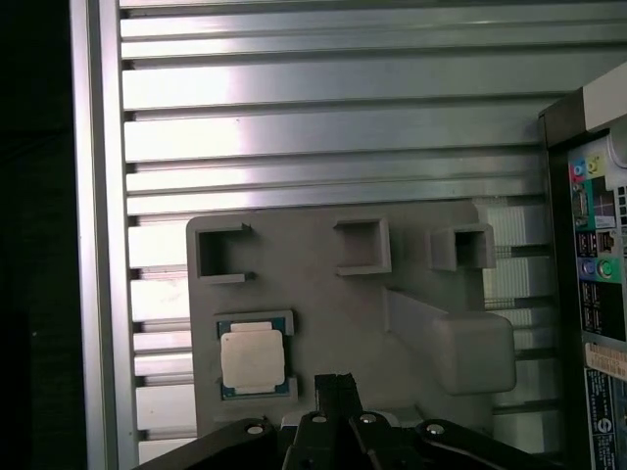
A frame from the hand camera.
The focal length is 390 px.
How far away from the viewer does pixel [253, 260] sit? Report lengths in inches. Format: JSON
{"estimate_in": 11.3}
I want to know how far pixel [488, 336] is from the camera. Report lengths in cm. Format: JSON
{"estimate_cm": 14.9}
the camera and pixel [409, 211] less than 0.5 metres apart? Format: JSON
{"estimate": true}
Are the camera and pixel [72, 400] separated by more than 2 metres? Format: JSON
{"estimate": false}
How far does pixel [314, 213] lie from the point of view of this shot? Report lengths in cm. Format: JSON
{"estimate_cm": 28.9}
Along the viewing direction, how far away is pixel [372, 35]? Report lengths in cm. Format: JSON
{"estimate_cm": 30.1}
